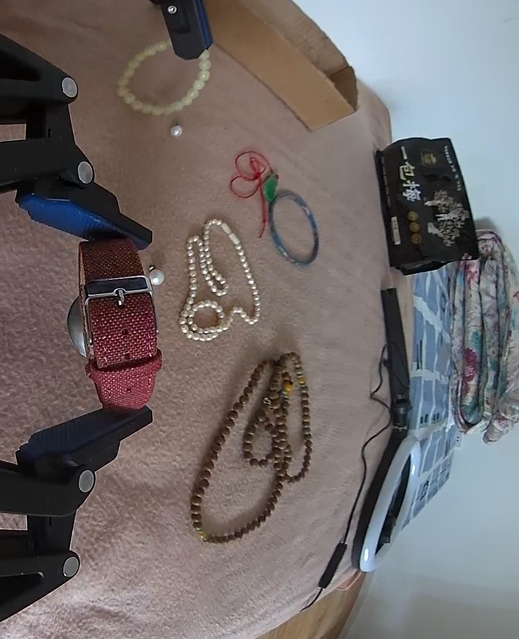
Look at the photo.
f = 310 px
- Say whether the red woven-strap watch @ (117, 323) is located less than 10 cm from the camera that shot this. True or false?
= true
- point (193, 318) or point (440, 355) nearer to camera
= point (193, 318)
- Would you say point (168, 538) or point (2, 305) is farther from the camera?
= point (168, 538)
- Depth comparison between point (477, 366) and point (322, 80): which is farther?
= point (477, 366)
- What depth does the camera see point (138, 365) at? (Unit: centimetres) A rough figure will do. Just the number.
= 8
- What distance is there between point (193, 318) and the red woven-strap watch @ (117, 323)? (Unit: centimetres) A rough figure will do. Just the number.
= 11
